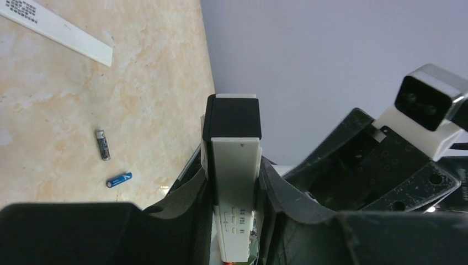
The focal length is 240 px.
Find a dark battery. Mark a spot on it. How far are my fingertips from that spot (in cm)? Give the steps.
Where the fingertips would meet: pixel (237, 163), depth ≈ 14.9 cm
Dark battery: pixel (100, 132), depth ≈ 31.3 cm
Ahead = object depth − fingertip depth = 31.3 − 14.9 = 16.4 cm
Right of the fingertips ≈ -18.2 cm
Down from the fingertips ≈ -1.9 cm
Total distance = √(ahead² + right² + down²) = √(16.4² + (-18.2)² + (-1.9)²) = 24.6 cm
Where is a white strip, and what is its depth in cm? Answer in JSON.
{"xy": [33, 16], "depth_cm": 23.8}
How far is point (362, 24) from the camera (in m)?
0.63
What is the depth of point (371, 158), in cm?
21.2
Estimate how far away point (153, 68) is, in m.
0.44
